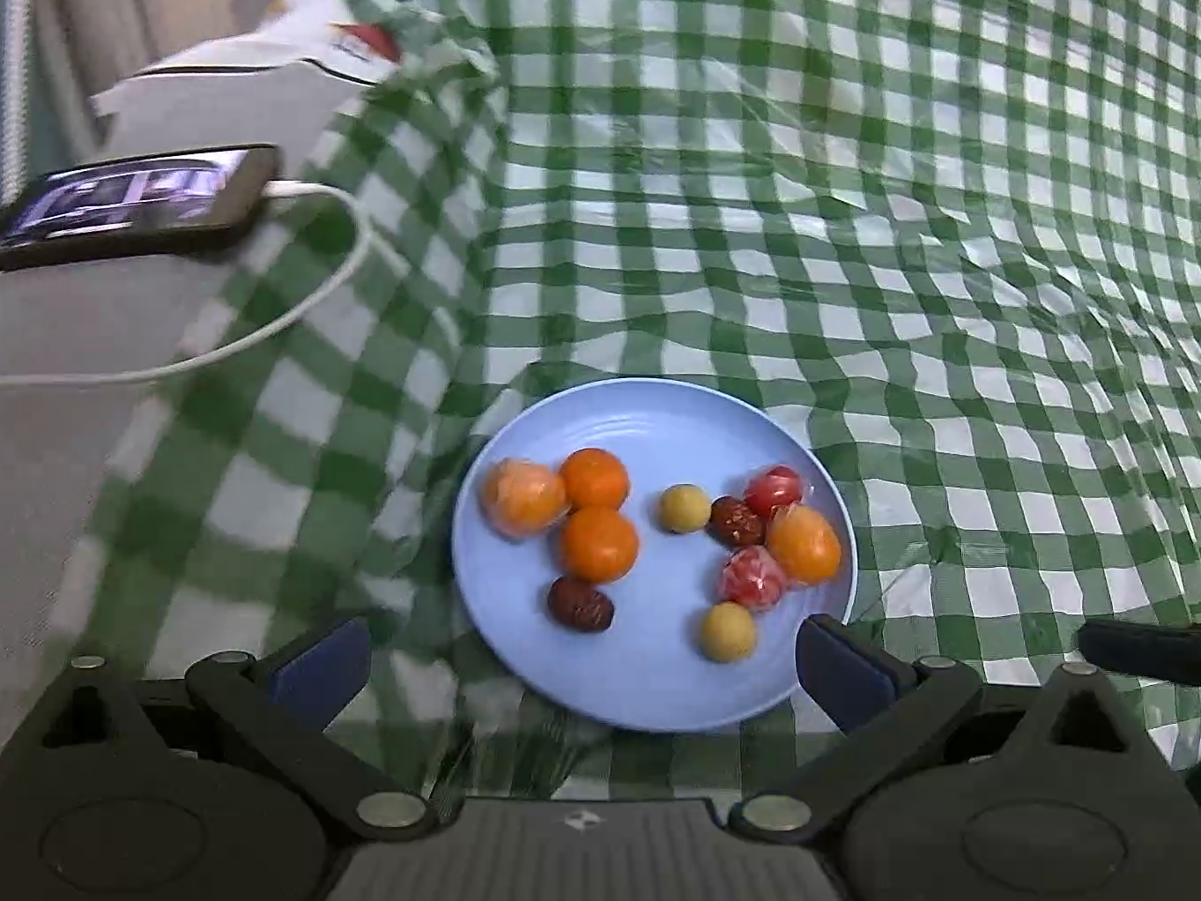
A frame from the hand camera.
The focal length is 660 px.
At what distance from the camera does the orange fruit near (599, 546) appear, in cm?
30
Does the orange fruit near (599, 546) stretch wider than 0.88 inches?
yes
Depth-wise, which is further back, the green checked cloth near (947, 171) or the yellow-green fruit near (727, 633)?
green checked cloth
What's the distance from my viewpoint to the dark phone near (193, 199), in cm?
24
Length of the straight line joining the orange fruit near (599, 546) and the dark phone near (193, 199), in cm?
25
